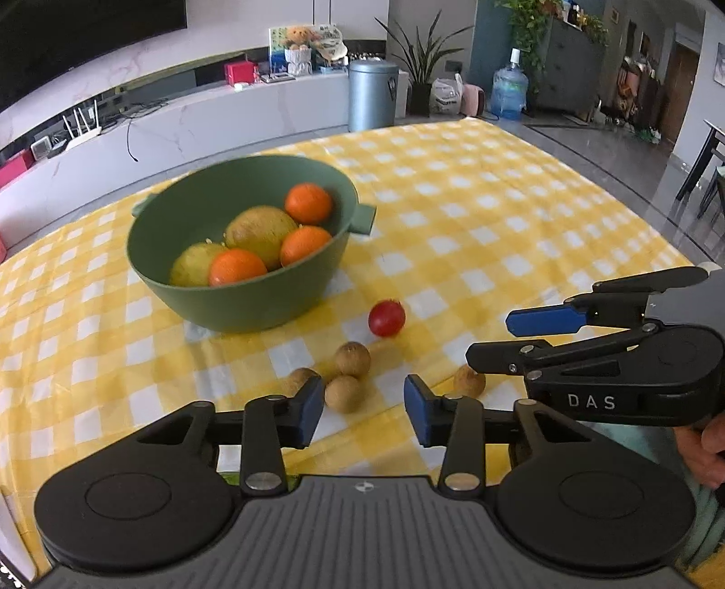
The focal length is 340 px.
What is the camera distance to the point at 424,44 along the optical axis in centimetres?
169.2

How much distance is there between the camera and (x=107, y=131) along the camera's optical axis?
1065mm

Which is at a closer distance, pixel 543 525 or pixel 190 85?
pixel 543 525

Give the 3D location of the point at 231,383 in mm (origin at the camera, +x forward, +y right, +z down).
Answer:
(232, -98, 60)

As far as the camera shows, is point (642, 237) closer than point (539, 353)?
No

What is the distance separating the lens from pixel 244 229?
26.5 centimetres

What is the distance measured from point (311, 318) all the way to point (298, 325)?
13 mm

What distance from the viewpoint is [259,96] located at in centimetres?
136.2

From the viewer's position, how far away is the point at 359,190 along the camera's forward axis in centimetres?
42.0

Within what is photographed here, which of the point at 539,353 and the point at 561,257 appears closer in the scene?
the point at 539,353

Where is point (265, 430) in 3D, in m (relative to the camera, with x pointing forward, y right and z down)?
(0.083, -0.026, 0.034)

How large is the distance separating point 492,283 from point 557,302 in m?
0.073

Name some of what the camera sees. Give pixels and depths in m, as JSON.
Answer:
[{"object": "green bowl", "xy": [254, 299], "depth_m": 0.208}]

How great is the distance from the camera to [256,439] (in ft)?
0.251

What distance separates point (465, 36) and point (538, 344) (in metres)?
2.635

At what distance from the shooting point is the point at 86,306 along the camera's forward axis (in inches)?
10.74

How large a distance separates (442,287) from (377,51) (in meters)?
2.062

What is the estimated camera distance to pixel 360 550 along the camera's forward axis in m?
0.042
